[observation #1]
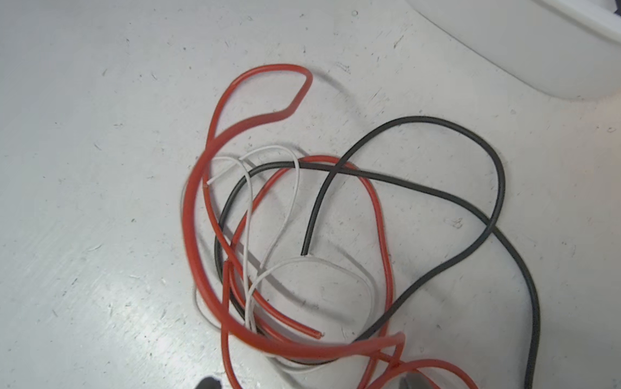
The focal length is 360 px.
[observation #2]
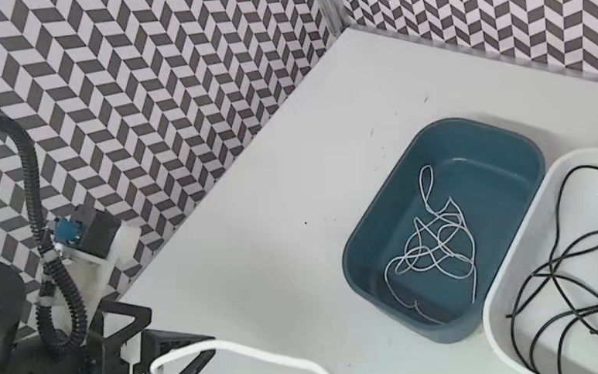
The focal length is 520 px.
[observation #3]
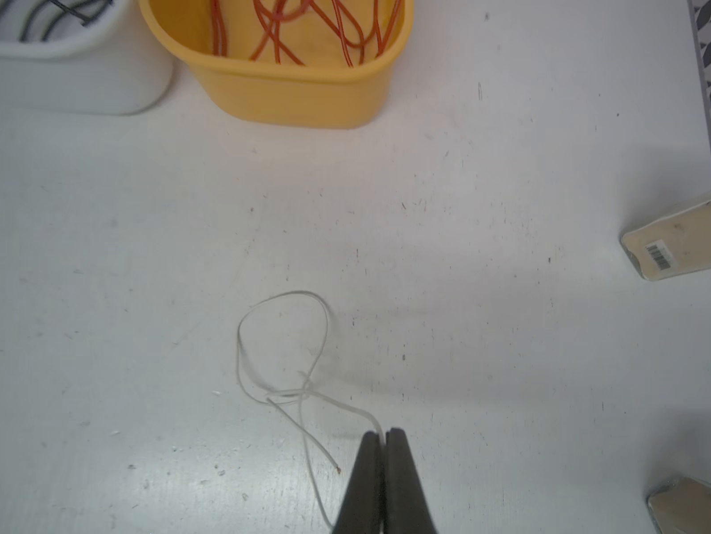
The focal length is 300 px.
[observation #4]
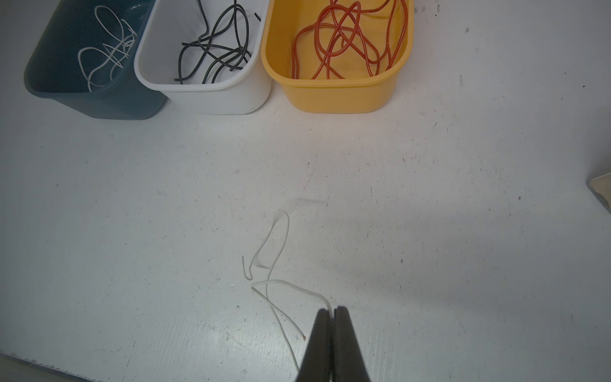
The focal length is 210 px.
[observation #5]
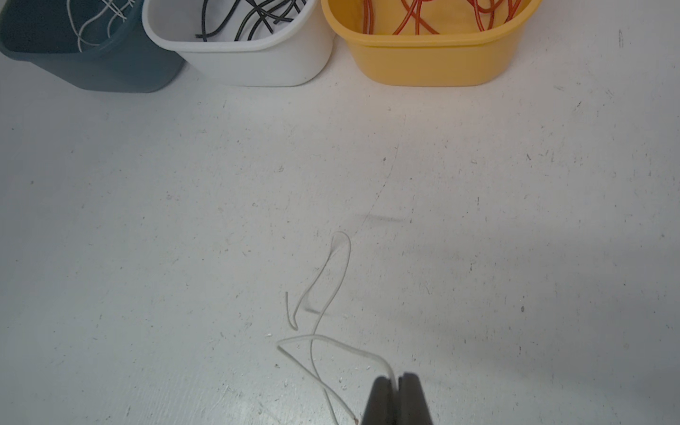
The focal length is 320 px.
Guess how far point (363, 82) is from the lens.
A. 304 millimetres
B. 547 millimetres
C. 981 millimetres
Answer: A
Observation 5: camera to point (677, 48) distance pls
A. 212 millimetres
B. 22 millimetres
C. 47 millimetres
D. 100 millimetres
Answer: A
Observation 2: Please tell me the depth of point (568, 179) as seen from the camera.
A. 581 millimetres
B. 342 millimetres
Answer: A
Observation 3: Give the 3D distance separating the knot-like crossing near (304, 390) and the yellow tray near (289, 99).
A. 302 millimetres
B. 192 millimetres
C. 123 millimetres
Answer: B
